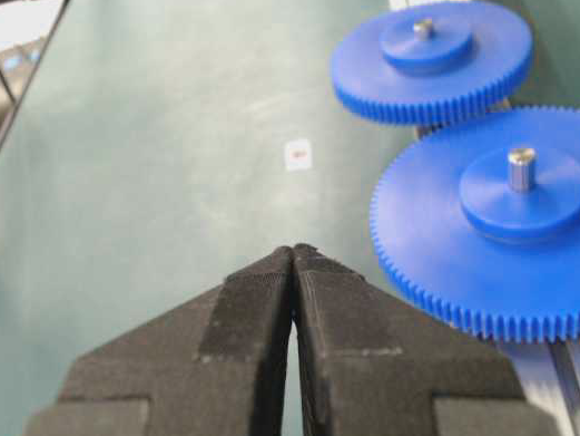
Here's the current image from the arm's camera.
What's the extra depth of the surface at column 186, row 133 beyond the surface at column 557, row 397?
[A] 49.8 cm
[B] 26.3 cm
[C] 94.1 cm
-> B
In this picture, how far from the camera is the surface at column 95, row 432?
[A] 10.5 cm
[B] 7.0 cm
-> B
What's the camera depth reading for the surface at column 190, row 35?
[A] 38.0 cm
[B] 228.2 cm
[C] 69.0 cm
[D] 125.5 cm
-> C
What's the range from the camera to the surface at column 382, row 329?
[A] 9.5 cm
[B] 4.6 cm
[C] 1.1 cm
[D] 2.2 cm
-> A
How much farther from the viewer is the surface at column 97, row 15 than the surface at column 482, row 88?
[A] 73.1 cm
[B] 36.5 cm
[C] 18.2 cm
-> B
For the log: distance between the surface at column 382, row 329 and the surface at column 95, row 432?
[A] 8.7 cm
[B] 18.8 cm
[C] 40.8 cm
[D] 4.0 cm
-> D
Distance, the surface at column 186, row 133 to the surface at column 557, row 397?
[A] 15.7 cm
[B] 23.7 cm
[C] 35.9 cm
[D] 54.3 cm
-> C
